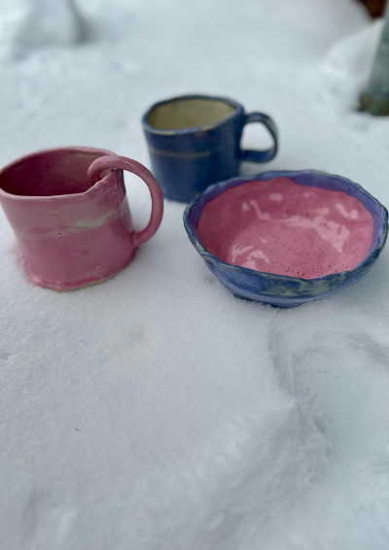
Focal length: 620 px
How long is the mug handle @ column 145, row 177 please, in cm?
6.9cm.
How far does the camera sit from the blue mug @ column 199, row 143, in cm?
53.9cm.
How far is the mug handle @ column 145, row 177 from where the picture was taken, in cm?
48.4cm.
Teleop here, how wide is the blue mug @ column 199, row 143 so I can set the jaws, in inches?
3.3in.
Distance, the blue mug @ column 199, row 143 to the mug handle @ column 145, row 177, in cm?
8.0cm.
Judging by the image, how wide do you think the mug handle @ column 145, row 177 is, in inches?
1.8in.
